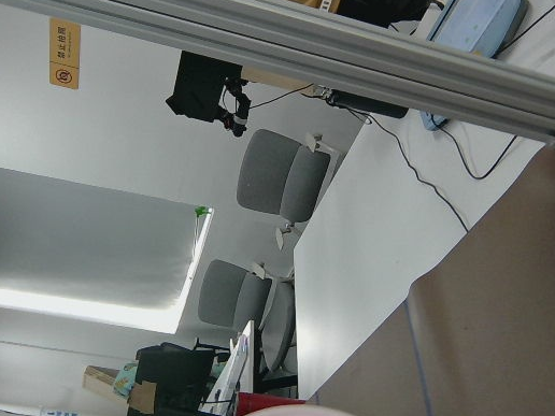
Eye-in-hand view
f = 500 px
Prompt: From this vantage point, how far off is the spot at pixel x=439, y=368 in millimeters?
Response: 715 millimetres, roughly.

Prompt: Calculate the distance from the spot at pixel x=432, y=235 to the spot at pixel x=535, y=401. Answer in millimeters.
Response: I get 470 millimetres.

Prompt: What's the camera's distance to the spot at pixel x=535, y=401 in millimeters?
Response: The camera is 545 millimetres from the spot at pixel x=535, y=401.

